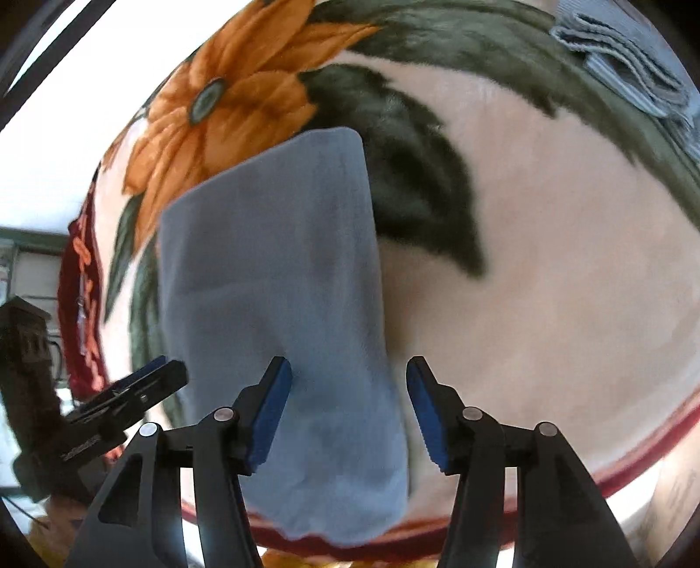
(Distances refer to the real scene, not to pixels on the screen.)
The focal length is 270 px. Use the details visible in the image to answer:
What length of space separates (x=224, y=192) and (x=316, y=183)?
5.8cm

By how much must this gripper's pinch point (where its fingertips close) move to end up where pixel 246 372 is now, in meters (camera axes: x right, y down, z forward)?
(-0.057, 0.006, 0.004)

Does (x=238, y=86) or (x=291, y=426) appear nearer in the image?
(x=291, y=426)

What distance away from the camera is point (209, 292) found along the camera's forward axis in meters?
0.139

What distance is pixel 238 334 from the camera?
13.4cm

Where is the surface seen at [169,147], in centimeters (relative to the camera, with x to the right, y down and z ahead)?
(-27.7, -22.4, 29.6)

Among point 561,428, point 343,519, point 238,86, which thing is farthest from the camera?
point 238,86

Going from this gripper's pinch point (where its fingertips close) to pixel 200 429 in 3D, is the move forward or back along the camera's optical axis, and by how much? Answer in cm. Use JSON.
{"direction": "back", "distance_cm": 6.5}

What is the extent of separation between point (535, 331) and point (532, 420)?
53 millimetres

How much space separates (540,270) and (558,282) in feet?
0.040

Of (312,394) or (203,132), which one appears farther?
(203,132)

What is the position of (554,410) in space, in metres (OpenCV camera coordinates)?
(0.113, 0.065, 0.107)

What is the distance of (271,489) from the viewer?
136mm

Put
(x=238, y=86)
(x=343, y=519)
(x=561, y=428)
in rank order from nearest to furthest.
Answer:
(x=561, y=428)
(x=343, y=519)
(x=238, y=86)

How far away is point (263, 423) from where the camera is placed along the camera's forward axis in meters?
0.077

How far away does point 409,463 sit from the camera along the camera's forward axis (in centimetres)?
13.9

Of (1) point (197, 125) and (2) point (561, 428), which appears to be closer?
(2) point (561, 428)

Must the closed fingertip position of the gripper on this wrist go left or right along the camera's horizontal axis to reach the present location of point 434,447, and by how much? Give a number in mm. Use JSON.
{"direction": "right", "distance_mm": 26}

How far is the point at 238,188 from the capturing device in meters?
0.130

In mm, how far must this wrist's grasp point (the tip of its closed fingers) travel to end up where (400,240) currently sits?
68

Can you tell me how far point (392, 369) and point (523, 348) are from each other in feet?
0.227

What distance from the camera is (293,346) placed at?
0.126m

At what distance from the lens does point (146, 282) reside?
10.17 inches

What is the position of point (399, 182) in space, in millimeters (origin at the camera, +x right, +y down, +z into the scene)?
(26, -60, 135)

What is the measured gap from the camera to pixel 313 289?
12.2cm

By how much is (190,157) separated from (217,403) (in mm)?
302

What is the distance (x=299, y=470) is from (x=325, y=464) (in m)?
0.018
